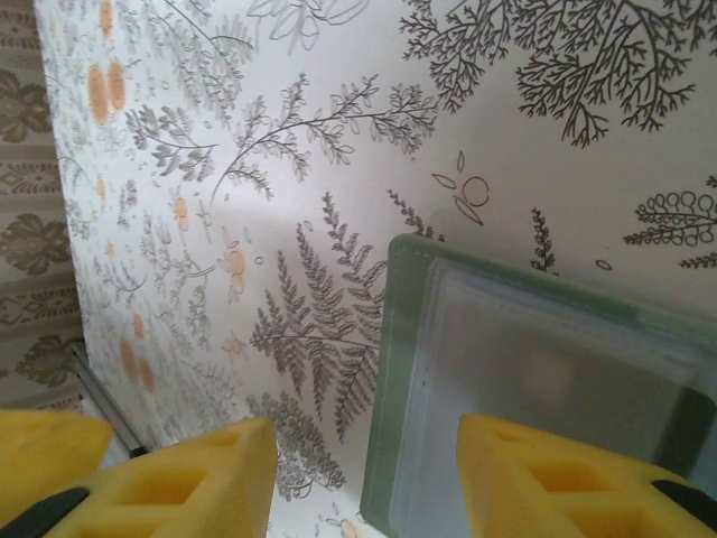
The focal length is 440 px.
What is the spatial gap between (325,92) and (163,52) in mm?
126

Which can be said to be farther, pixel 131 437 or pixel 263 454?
pixel 131 437

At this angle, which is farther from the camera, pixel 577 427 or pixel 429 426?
pixel 429 426

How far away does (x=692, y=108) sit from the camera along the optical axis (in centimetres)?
7.5

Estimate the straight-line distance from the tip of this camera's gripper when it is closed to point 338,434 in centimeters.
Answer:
7.9

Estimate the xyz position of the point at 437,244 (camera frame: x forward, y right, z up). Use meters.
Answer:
(0.112, 0.019, 0.006)

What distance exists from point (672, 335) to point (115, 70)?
30.8 cm

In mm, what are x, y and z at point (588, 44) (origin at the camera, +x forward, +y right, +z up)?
(85, 45, 44)

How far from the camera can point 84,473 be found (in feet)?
0.44

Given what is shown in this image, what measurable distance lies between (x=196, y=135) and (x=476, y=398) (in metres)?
0.17

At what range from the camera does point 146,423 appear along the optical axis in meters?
0.35

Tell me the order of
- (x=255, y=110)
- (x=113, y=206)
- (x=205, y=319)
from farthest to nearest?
1. (x=113, y=206)
2. (x=205, y=319)
3. (x=255, y=110)

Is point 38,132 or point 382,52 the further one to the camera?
point 38,132

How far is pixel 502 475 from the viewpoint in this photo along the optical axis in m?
0.07

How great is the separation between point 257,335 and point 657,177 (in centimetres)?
16.3

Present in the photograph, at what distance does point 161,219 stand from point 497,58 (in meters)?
0.21

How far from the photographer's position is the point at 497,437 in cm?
7.8

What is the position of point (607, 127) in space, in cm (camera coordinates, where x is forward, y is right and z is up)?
(8.5, 4.8, 2.8)

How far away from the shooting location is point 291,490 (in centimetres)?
20.1

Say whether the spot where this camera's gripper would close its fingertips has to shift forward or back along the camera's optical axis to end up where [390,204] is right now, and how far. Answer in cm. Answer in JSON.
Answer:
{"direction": "forward", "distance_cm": 3.5}

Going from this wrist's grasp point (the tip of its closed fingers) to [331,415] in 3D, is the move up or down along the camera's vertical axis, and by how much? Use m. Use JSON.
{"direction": "down", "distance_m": 0.021}

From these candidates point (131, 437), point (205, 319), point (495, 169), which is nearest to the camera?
point (495, 169)

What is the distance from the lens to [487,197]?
0.347 ft

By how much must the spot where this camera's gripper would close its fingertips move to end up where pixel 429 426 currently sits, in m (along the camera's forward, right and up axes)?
(0.019, 0.016, -0.005)

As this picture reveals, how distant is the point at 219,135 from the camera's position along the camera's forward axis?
0.624 feet

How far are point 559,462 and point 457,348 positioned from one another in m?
0.03

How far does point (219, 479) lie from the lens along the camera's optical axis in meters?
0.07
